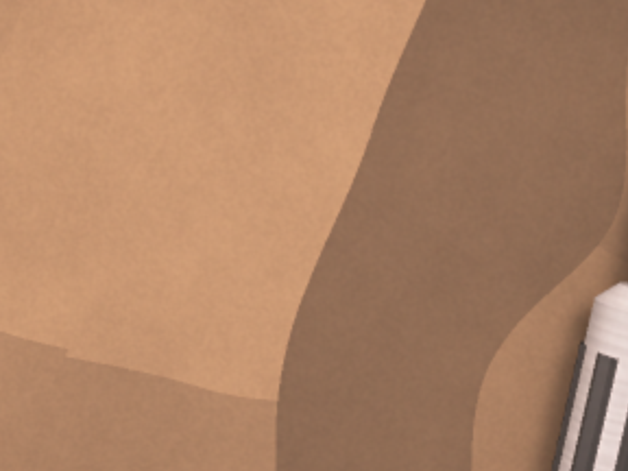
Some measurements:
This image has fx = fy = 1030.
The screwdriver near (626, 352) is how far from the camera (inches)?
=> 5.7
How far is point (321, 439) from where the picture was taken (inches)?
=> 6.4
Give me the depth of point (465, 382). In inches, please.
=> 6.3
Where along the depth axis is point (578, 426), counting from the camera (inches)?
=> 5.9
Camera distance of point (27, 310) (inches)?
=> 6.5
